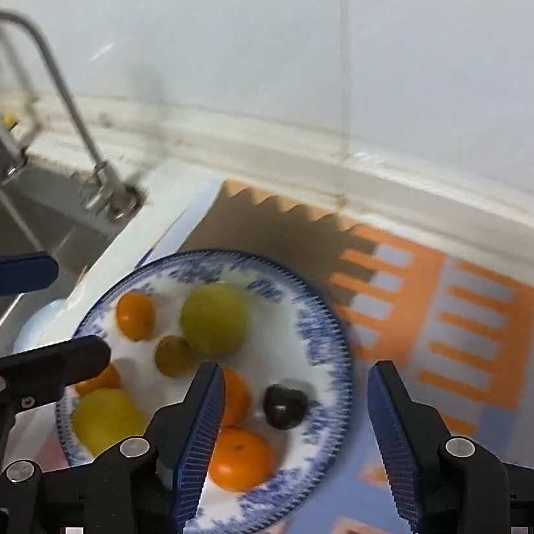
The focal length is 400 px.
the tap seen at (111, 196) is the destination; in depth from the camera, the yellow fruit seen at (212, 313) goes farther
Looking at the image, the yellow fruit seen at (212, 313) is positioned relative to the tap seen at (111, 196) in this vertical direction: down.
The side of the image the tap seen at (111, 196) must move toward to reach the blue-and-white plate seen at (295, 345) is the right.
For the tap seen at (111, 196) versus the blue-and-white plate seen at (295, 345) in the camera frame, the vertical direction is up.
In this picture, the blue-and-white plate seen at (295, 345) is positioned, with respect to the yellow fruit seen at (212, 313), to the right.
